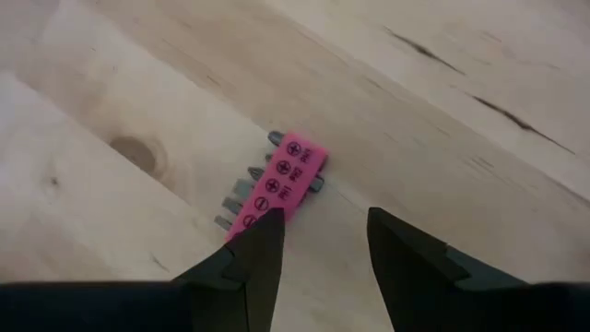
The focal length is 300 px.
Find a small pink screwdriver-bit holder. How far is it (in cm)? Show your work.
Location: (300, 156)
Edges: (257, 183), (297, 207)
Span in the image = sqrt((297 - 257)^2 + (207 - 183)^2) = 47 px
True span: about 1.8 cm
Depth = focal length * true span / span in the image = 300 * 1.8 / 47 = 11.5 cm
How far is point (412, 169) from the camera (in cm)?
11.4
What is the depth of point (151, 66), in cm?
12.9
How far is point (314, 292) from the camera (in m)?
0.119
